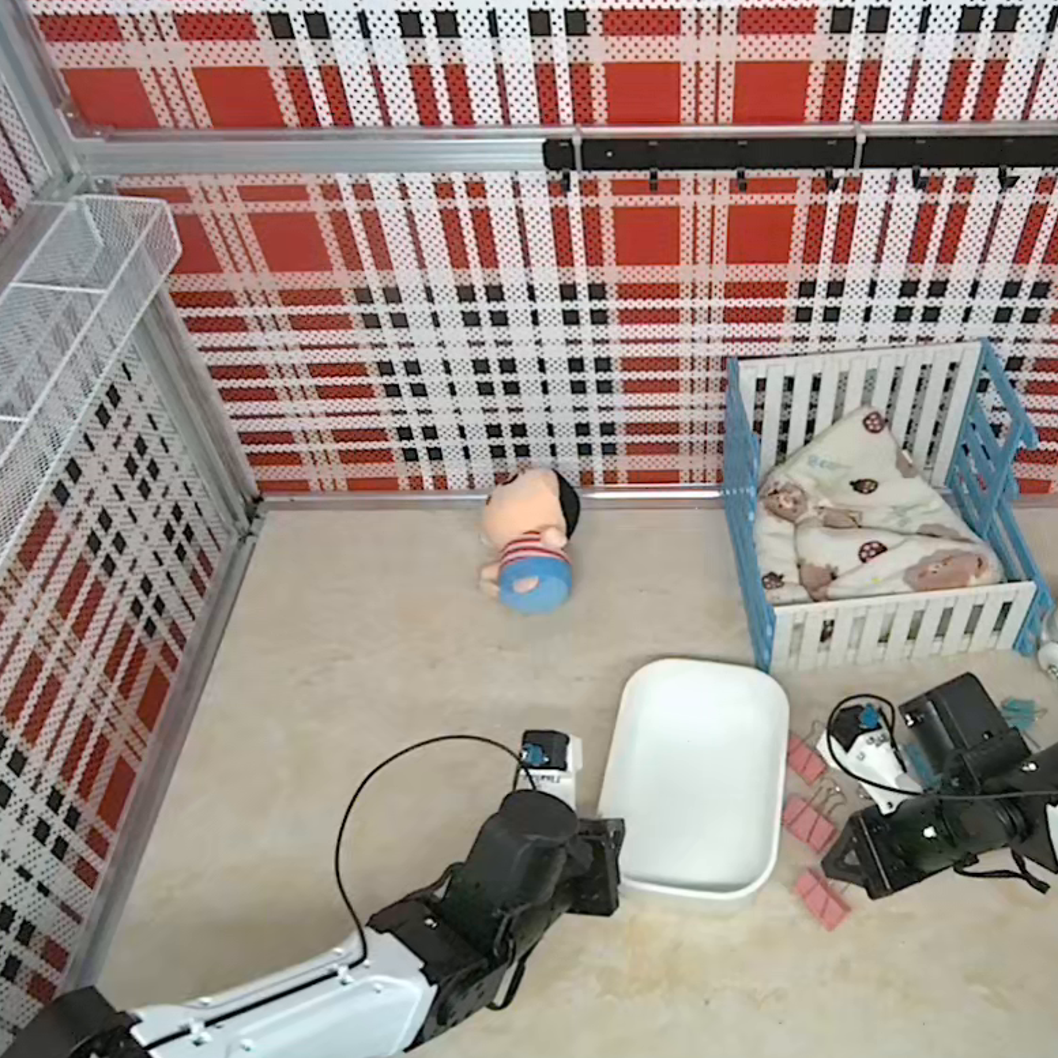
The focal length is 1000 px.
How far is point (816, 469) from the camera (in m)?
1.156
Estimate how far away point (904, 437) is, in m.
1.188
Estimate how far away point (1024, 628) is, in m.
1.057
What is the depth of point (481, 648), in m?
1.101
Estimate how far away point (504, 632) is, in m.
1.112
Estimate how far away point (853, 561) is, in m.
1.092
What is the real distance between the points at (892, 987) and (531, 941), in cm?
34.2
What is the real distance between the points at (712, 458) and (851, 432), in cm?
20.1
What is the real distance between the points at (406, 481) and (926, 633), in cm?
67.9
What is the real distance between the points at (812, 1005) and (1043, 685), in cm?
42.4
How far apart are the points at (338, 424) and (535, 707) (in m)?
0.448
